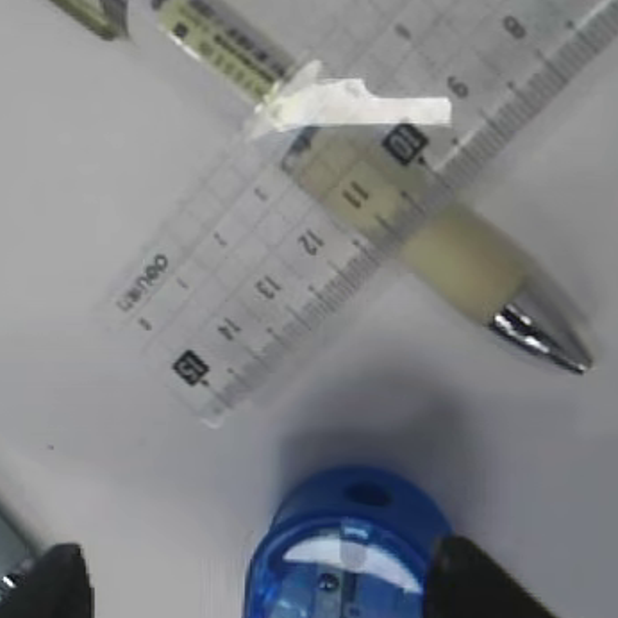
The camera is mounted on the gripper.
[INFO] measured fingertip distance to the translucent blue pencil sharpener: 30 millimetres.
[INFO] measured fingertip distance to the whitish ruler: 46 millimetres.
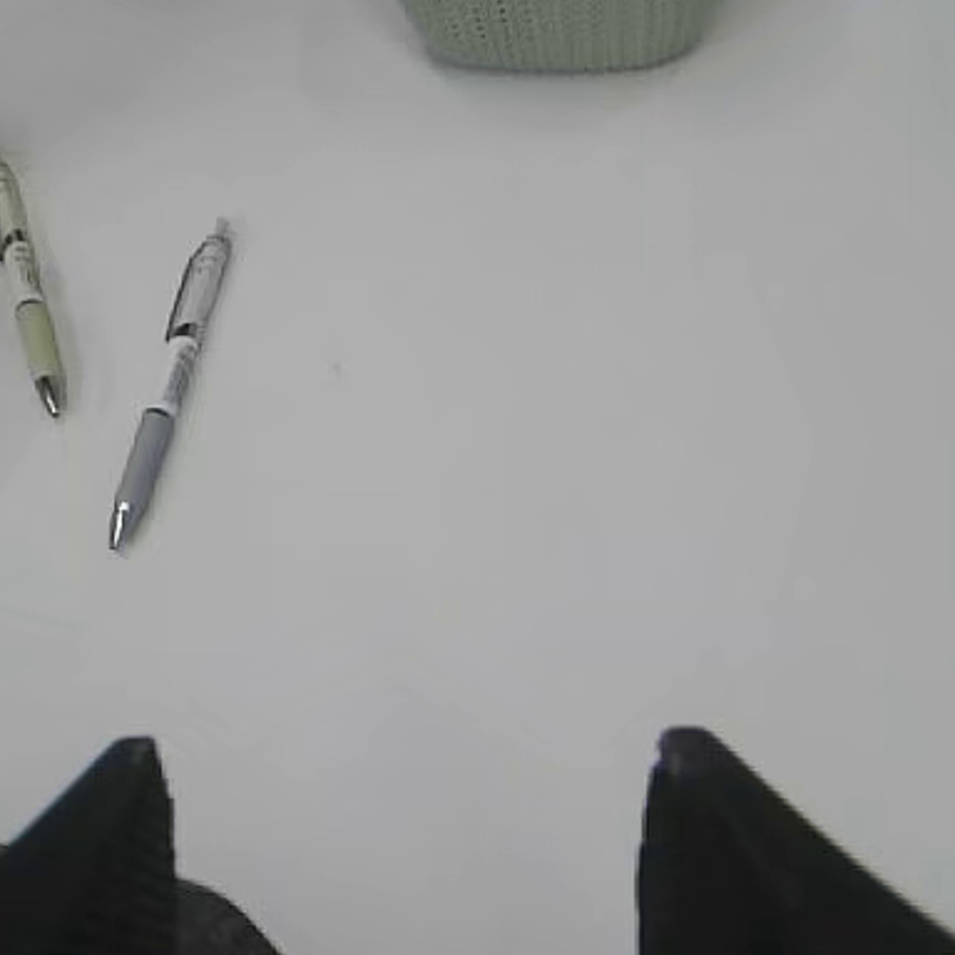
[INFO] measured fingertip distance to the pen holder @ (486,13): 424 millimetres.
